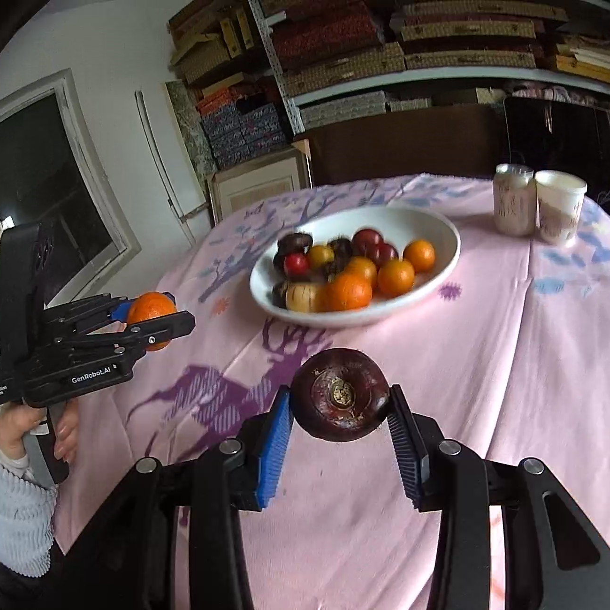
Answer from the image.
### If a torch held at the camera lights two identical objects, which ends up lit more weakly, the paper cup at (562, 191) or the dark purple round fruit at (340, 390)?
the paper cup

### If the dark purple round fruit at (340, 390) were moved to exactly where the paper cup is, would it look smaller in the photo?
yes

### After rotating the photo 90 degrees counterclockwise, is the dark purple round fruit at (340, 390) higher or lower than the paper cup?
lower

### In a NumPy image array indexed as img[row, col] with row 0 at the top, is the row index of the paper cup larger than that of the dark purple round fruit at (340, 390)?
no

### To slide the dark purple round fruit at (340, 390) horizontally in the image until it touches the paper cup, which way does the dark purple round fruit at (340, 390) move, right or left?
right

